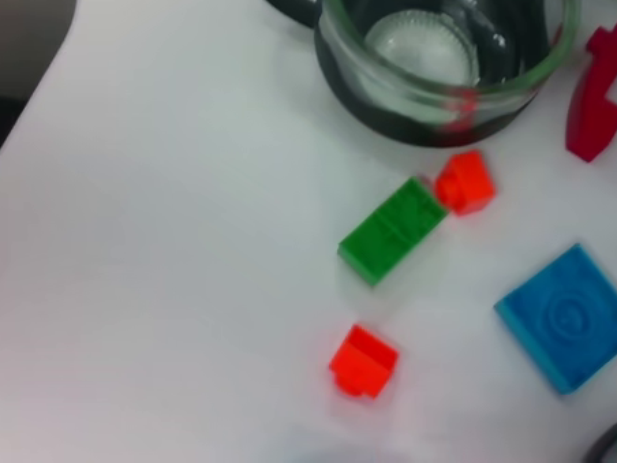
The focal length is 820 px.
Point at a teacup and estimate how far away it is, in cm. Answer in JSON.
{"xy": [445, 27], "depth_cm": 28.3}
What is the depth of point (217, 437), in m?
0.225
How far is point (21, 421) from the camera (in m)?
0.219
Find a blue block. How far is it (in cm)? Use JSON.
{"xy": [568, 317], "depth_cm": 24.6}
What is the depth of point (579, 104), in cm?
27.6
